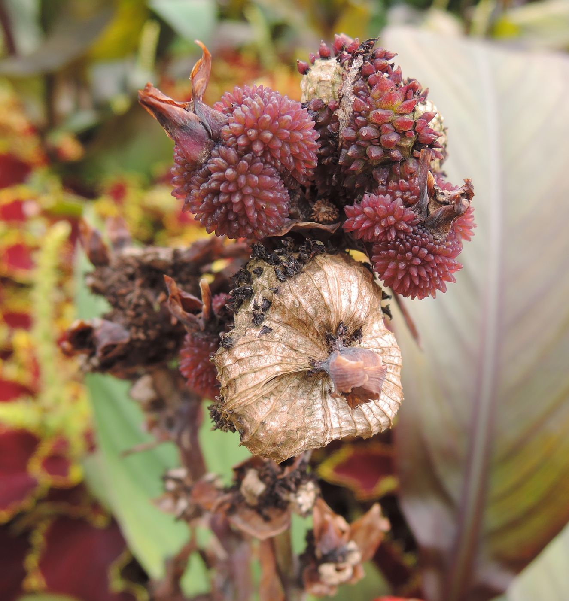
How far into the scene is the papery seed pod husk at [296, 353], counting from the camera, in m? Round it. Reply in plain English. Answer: Measured from the camera, the papery seed pod husk at [296, 353] is 0.11 m away.
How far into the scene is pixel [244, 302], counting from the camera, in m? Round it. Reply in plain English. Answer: Measured from the camera, pixel [244, 302] is 0.12 m away.
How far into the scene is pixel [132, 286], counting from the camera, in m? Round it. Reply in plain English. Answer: Measured from the camera, pixel [132, 286] is 0.15 m away.
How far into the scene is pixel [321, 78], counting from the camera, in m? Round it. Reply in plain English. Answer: Measured from the camera, pixel [321, 78] is 0.12 m away.
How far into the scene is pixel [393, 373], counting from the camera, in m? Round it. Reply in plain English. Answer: Measured from the camera, pixel [393, 373] is 0.11 m away.
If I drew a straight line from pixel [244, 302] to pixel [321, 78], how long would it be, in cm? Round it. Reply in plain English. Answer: A string stretched from pixel [244, 302] to pixel [321, 78] would measure 4 cm.
